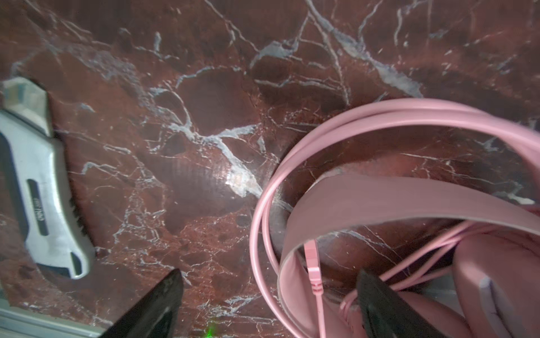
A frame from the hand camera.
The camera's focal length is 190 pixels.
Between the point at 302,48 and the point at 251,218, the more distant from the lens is the point at 251,218.
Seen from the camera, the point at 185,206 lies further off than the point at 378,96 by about 4.0 cm.
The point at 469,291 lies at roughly 13.5 cm from the camera.
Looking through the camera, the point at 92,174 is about 14.3 cm away.
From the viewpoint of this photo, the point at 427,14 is 9.5 cm away.
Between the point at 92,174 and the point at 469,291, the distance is 28.8 cm.
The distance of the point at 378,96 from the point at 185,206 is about 15.3 cm.
